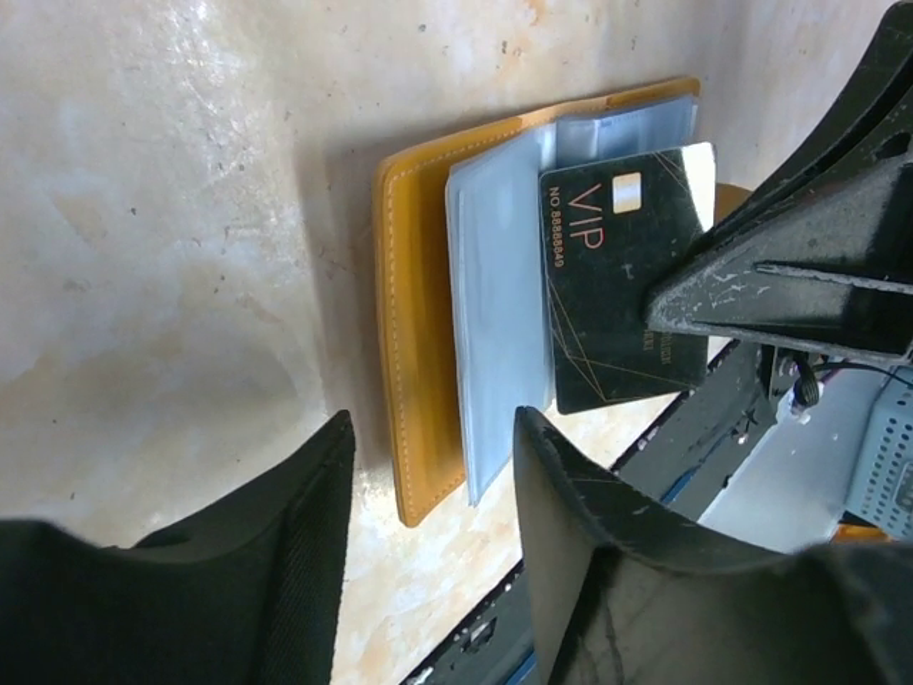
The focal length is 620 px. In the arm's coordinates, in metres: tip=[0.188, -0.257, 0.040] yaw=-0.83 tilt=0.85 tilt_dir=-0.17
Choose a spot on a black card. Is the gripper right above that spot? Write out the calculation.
Black card: pixel (605, 284)
Going straight down, the gripper lands at: (400, 402)
Error right in the picture ≈ 0.078 m
Error up in the picture ≈ 0.017 m
Picture right, in the arm's axes = (cos(yaw), sin(yaw)) = (cos(-0.83), sin(-0.83)) = (0.675, -0.738)
Picture up, in the arm's axes = (-sin(yaw), cos(yaw)) = (0.738, 0.675)
Move = error right * picture right + error up * picture up = 0.078 * (0.675, -0.738) + 0.017 * (0.738, 0.675) = (0.065, -0.046) m
Target = tip + move = (0.188, -0.257) + (0.065, -0.046) = (0.253, -0.303) m
Distance to move = sqrt(0.065^2 + (-0.046)^2) = 0.080 m
Lined up (within 0.02 m)? 0.080 >= 0.02, so no
